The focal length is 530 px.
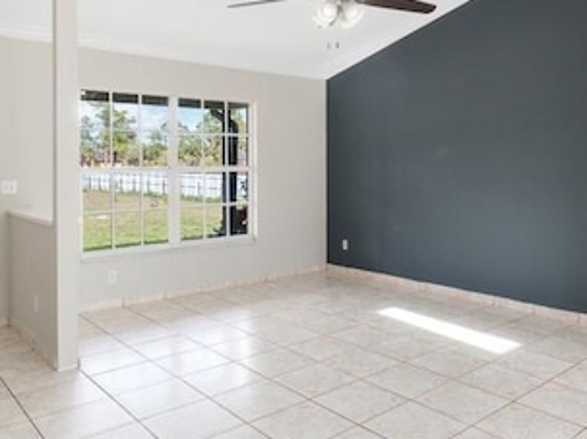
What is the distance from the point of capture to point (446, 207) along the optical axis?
5.47 metres

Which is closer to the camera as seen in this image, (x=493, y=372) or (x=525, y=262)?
(x=493, y=372)

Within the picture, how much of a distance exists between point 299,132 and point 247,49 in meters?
1.32

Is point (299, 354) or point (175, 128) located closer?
point (299, 354)

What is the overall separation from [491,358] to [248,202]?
11.5ft

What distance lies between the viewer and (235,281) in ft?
20.7

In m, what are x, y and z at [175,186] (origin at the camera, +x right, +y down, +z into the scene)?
(-1.22, -0.38, 5.82)

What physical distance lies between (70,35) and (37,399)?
2.31 meters

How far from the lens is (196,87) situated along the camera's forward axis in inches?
229

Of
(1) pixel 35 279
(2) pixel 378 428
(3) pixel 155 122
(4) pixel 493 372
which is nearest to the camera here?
(2) pixel 378 428

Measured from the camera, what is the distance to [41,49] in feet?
16.2

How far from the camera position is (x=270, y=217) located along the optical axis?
6.52 m

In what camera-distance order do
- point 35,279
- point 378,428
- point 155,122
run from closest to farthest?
1. point 378,428
2. point 35,279
3. point 155,122

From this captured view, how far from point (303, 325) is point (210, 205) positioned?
2073mm

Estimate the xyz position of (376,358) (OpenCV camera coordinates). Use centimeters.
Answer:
(62, 99, 388)

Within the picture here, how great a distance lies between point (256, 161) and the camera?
249 inches

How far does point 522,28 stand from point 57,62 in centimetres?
388

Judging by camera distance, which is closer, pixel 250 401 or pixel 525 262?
pixel 250 401

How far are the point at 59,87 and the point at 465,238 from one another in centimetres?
385

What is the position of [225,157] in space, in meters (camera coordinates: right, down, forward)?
(-0.75, -0.74, 6.24)

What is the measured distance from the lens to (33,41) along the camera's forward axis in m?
4.90

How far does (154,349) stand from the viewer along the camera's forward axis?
169 inches

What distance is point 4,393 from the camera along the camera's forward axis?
3592mm
